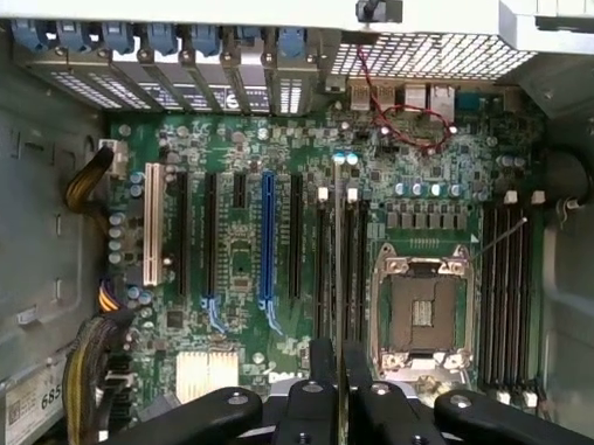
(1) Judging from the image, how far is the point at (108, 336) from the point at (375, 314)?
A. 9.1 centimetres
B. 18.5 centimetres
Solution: B
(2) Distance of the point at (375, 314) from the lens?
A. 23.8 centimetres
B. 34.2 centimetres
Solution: B
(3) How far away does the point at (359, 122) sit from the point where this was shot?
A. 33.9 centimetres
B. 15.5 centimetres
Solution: A
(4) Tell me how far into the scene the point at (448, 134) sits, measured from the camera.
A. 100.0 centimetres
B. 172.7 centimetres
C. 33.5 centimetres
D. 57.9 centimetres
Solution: C
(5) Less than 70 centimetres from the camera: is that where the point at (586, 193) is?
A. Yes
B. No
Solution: A
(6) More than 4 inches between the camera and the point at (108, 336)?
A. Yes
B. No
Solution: A
